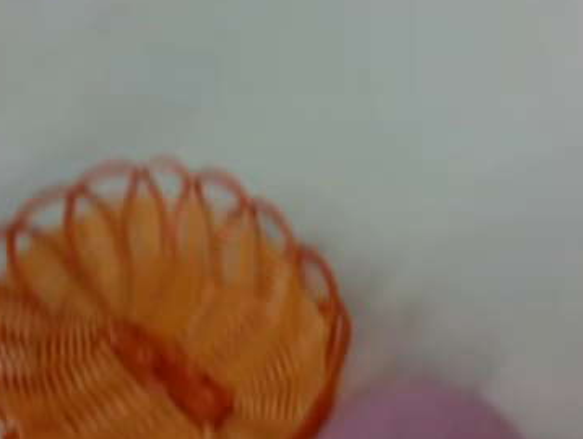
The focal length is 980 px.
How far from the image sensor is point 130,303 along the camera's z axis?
15.25 inches

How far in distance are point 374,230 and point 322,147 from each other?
0.061 metres

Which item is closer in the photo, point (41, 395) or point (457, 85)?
point (41, 395)

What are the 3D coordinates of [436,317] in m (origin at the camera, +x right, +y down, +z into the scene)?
(0.049, 0.033, 0.342)

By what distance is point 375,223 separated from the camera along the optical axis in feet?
1.256

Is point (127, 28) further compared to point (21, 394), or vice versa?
point (127, 28)

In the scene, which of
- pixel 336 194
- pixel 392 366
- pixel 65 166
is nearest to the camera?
pixel 392 366

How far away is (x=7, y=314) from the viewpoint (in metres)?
0.380

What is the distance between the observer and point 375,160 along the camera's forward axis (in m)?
0.409

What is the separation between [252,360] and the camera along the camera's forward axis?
13.56 inches

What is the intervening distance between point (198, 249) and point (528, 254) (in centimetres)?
12.0

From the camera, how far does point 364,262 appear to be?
1.214 feet

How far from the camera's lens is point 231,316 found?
0.359m

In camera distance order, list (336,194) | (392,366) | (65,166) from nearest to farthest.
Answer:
(392,366) < (336,194) < (65,166)

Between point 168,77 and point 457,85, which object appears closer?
point 457,85

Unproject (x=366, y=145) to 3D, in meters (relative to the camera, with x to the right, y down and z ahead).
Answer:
(0.031, -0.031, 0.417)

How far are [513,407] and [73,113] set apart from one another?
0.299 m

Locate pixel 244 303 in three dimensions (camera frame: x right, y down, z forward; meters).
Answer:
(-0.017, 0.030, 0.357)

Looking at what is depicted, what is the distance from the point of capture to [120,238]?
0.395 m

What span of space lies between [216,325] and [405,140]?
0.115 m

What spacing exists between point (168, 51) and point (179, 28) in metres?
0.021

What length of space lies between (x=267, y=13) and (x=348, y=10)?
0.049m

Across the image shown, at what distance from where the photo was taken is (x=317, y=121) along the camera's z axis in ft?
1.441
